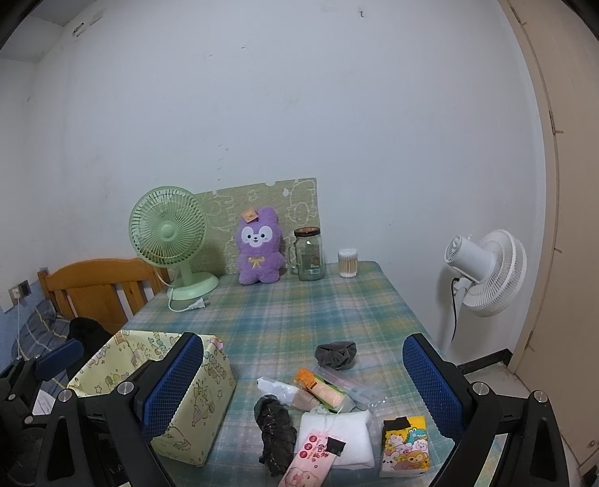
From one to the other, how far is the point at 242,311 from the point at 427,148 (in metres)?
0.750

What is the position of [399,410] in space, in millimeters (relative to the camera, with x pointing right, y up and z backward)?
(129, -211, -245)

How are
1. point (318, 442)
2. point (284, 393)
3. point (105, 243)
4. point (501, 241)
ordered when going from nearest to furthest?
1. point (318, 442)
2. point (284, 393)
3. point (501, 241)
4. point (105, 243)

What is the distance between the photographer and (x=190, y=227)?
23.39 inches

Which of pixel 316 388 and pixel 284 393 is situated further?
pixel 284 393

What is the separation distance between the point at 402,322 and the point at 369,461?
0.305 metres

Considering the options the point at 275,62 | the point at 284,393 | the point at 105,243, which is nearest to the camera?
the point at 284,393

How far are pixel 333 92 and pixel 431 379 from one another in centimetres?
79.1

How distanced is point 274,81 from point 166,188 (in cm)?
46.0

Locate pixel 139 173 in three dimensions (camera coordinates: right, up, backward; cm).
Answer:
(-56.0, 26.0, -71.7)

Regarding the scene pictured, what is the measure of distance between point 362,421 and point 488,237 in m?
0.752

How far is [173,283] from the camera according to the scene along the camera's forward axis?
0.711 meters

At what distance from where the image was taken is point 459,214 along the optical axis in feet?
2.466

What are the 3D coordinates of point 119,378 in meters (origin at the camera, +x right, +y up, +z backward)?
(-0.291, -0.206, -0.272)

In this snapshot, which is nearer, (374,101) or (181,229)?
(181,229)

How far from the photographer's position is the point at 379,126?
69.0 centimetres

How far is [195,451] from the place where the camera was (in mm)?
177

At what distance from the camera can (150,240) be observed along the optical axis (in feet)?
1.813

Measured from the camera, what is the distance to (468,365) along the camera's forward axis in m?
0.945

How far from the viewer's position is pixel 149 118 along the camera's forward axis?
669mm

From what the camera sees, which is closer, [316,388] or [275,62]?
[316,388]

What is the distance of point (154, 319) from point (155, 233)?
0.221 metres

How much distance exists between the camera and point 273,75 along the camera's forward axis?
647mm
